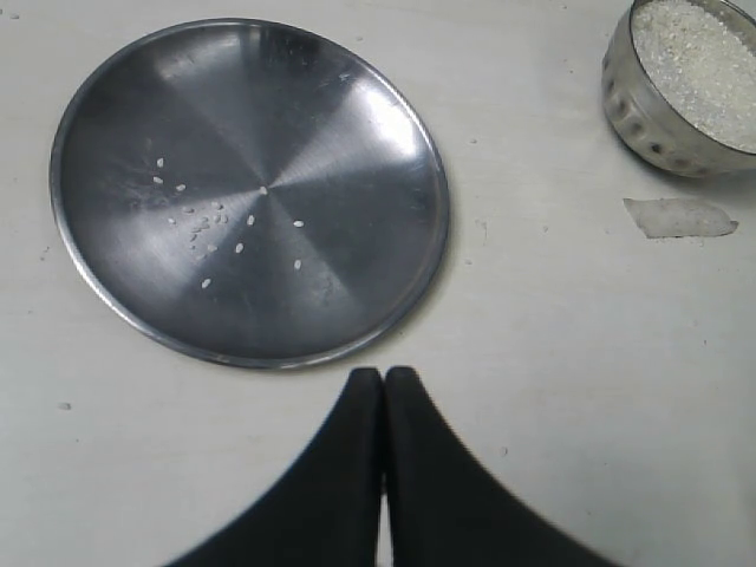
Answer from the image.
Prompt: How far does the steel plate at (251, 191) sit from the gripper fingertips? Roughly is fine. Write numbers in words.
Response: two hundred nine millimetres

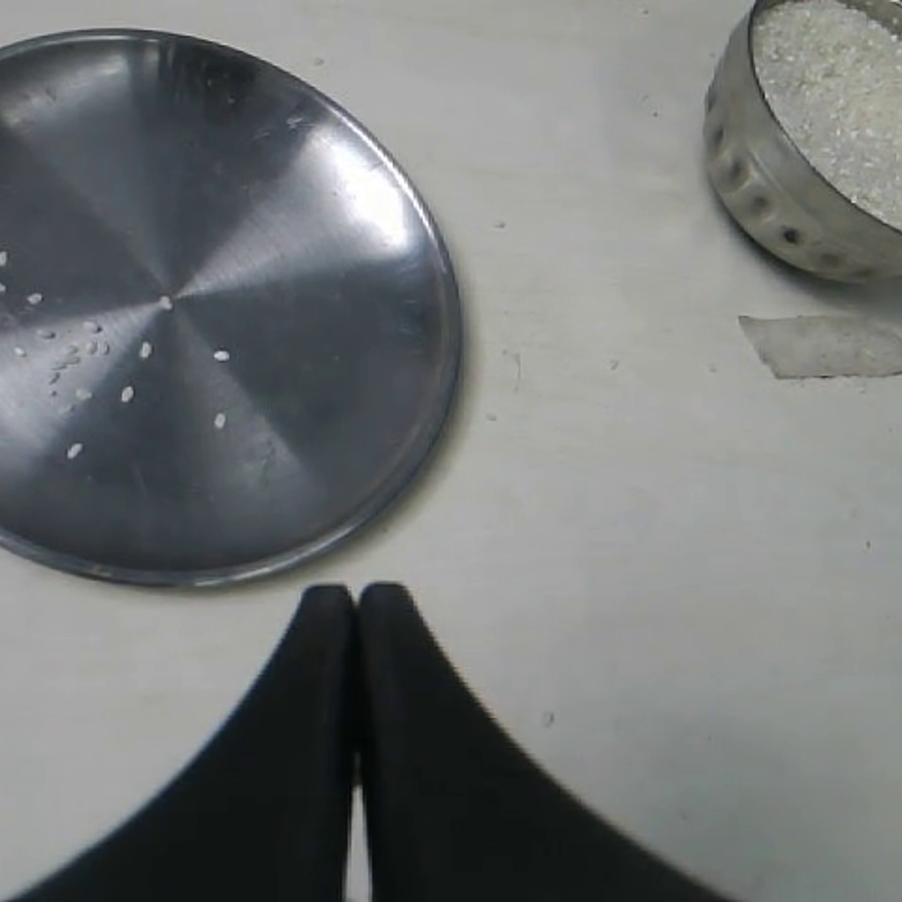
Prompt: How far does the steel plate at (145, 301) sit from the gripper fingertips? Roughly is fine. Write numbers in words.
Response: two hundred ten millimetres

